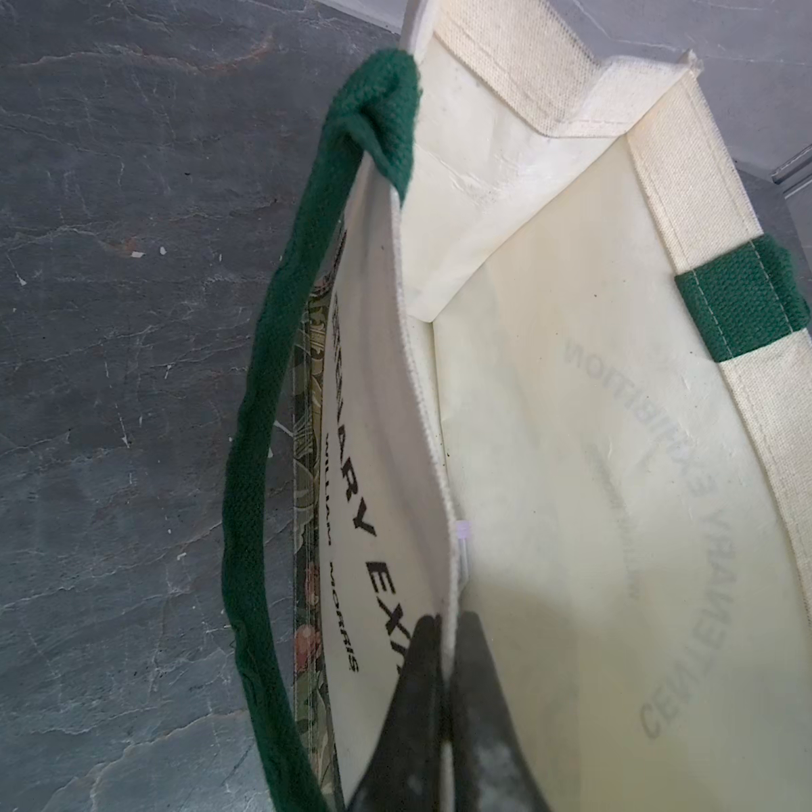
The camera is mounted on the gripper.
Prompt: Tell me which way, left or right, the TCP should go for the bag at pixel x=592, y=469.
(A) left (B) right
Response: (B) right

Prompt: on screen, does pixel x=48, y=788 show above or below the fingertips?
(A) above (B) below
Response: (B) below

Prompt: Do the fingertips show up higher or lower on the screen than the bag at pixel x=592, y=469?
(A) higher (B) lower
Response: (B) lower

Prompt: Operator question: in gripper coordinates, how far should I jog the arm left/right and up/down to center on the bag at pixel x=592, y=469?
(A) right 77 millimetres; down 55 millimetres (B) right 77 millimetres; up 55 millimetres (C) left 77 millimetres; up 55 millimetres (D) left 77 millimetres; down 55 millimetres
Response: (A) right 77 millimetres; down 55 millimetres

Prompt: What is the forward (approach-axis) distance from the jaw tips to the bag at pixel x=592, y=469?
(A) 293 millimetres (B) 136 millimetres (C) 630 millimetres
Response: (B) 136 millimetres

